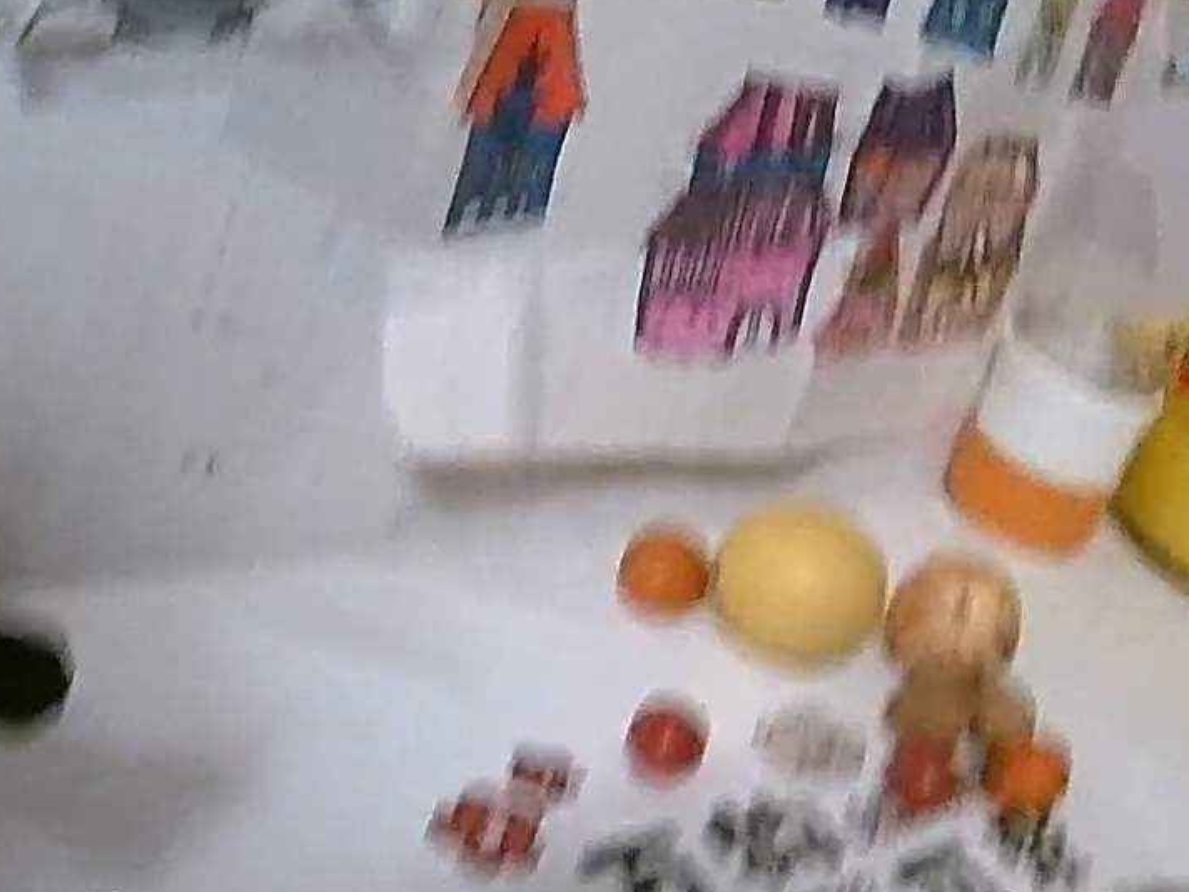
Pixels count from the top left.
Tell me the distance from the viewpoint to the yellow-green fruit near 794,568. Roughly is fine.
I'd say 0.43m.

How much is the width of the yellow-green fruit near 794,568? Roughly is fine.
Around 0.06m, I'd say.

